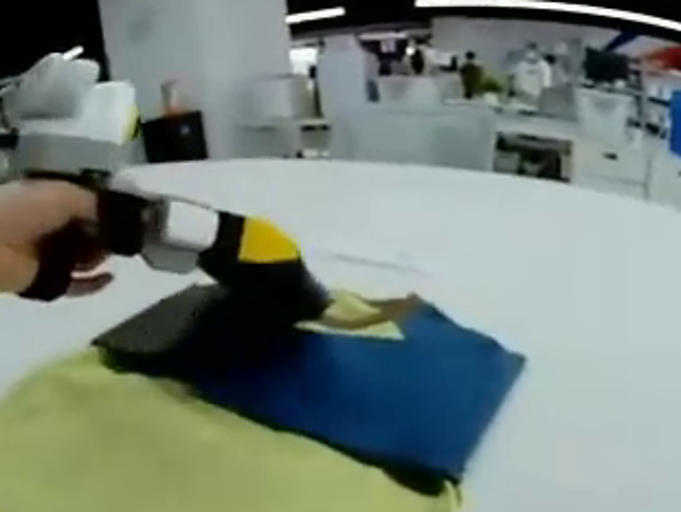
- I'd like the distance from the camera to point column 262, row 53. Answer in a sentence.
- It's roughly 317.9 centimetres from the lens.
- From this vantage point, how far off is point column 504, row 484? Tell me briefly.
- Estimated at 22.7 centimetres.
- Distance of point column 227, row 196 relative to point column 262, row 53? Tell me briefly.
- ~267.1 centimetres
- what is distance of point column 227, row 196 to the camera
Tell me briefly.
- About 91.3 centimetres from the camera.
